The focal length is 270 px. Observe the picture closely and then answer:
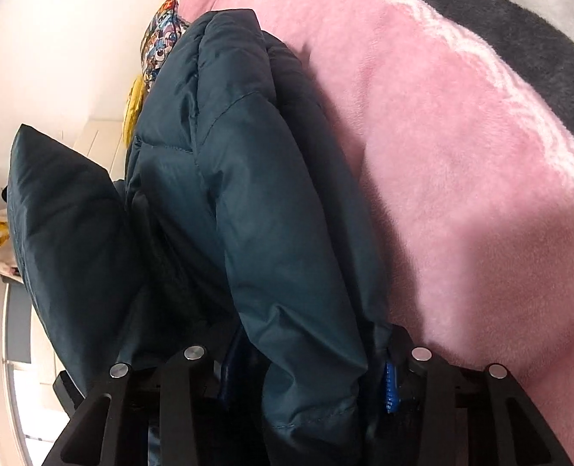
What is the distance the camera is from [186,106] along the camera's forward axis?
114mm

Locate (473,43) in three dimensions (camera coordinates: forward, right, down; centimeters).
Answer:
(6.7, 7.4, -7.9)

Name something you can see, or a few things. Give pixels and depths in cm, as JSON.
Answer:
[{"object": "teal puffer jacket", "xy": [267, 224], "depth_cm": 8.4}, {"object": "pink blanket", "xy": [461, 172], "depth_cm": 7.9}]

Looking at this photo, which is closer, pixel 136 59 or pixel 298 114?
pixel 298 114

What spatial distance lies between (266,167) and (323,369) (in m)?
0.067

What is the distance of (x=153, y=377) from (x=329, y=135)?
115 millimetres

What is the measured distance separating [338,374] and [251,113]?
9.5cm

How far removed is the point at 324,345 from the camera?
0.245 feet

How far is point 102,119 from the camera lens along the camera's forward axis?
4.615ft

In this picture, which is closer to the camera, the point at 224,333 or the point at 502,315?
the point at 502,315

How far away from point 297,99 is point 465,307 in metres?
0.116

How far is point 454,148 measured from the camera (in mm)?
82

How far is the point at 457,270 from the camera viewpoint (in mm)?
78

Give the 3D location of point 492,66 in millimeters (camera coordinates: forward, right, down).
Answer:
(62, 76, -64)

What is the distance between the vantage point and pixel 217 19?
11.7 centimetres

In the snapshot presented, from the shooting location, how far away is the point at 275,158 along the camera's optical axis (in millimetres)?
89

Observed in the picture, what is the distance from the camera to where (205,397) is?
61mm

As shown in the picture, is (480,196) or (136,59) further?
(136,59)
